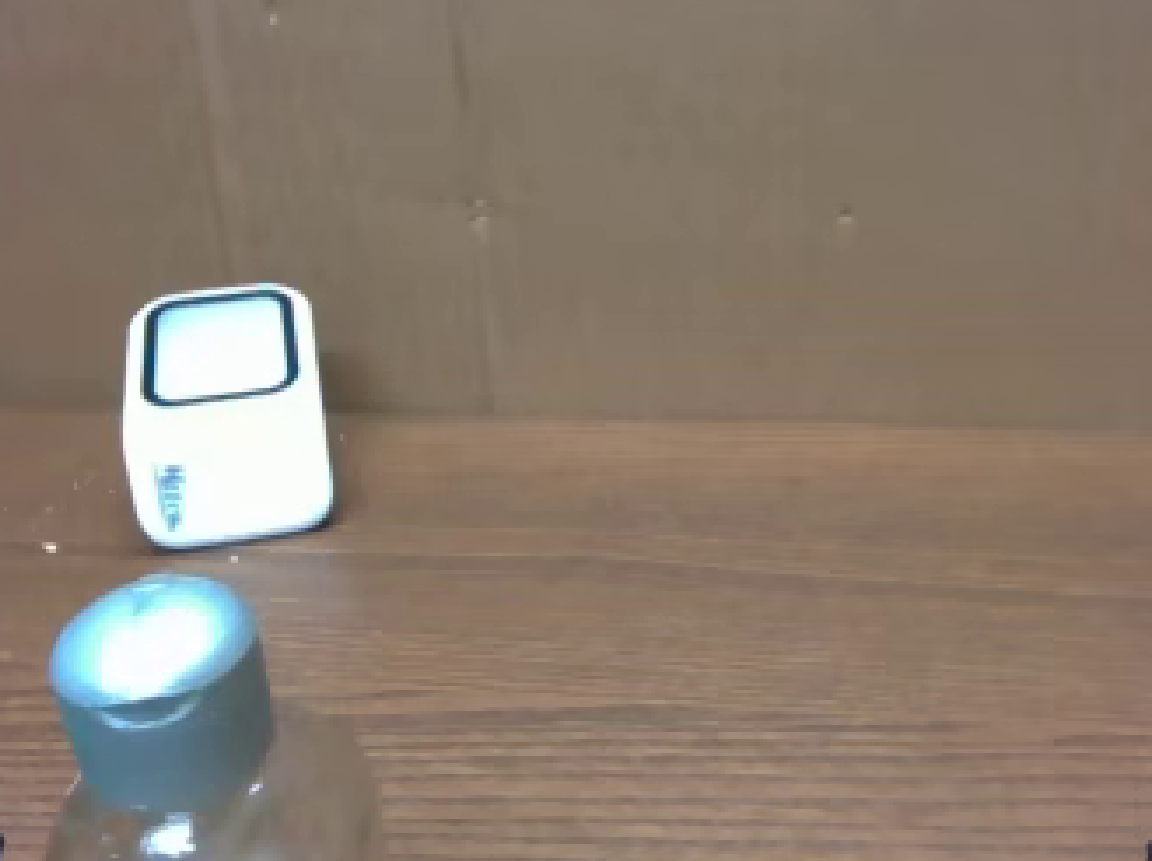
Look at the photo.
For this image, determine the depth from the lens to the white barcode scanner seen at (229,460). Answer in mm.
I'd estimate 510 mm.
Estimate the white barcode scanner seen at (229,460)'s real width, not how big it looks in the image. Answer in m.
About 0.086 m.
